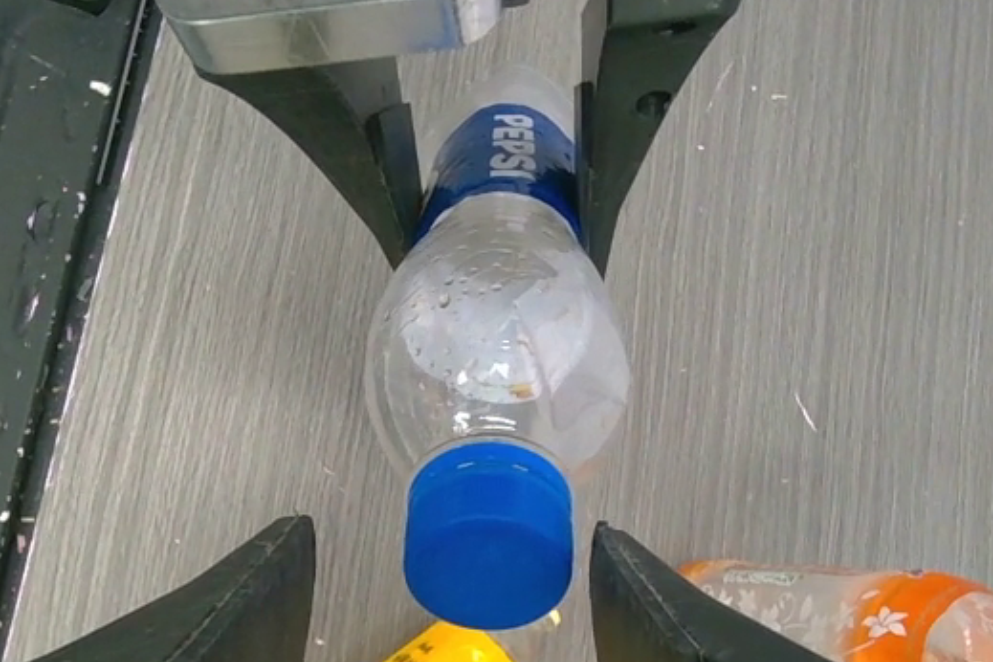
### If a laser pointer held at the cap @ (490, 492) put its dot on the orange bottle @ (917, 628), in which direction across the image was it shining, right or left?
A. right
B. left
A. right

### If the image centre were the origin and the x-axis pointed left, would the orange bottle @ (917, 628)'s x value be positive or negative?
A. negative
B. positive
A. negative

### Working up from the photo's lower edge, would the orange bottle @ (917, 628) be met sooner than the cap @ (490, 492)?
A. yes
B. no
A. yes

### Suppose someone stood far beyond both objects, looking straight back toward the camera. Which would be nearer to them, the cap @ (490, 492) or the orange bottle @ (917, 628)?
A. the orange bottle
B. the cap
A. the orange bottle

